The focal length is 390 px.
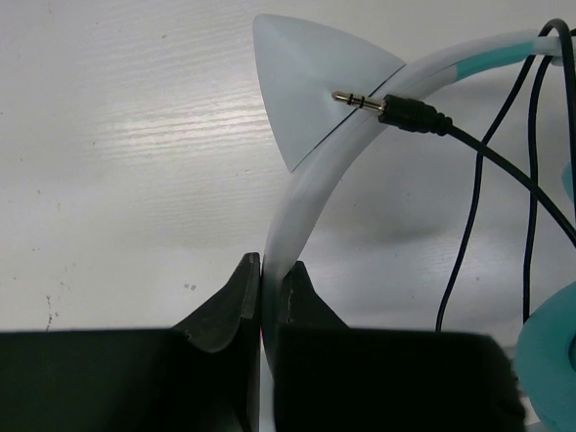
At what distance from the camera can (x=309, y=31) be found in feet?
0.39

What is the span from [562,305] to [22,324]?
37.1 cm

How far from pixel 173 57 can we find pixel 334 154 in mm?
195

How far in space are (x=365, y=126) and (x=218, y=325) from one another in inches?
2.68

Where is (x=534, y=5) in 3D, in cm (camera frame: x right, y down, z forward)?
(15.6, -13.4, 24.2)

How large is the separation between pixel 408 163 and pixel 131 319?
24.4 cm

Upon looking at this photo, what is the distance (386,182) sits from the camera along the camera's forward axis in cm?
27.1

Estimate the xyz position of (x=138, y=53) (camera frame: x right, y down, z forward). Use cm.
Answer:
(-10.1, -11.0, 26.1)

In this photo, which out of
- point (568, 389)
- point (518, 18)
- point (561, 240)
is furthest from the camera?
point (561, 240)

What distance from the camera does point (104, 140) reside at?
0.902 feet

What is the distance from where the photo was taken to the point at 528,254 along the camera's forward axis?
277 millimetres

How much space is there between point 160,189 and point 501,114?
0.24 meters

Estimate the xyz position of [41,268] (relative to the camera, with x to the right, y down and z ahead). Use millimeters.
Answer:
(-193, 41, 300)

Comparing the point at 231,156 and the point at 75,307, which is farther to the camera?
the point at 75,307

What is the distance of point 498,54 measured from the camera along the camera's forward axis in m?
0.11

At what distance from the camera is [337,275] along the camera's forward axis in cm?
28.9

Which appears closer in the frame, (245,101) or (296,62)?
(296,62)

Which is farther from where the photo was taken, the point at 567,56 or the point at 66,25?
the point at 66,25

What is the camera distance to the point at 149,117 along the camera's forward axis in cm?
27.0

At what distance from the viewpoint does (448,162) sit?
0.27m

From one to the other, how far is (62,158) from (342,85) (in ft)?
0.81

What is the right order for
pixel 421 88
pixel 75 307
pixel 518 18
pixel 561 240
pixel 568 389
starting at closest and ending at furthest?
pixel 421 88
pixel 568 389
pixel 518 18
pixel 561 240
pixel 75 307

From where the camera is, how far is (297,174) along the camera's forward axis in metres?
0.12
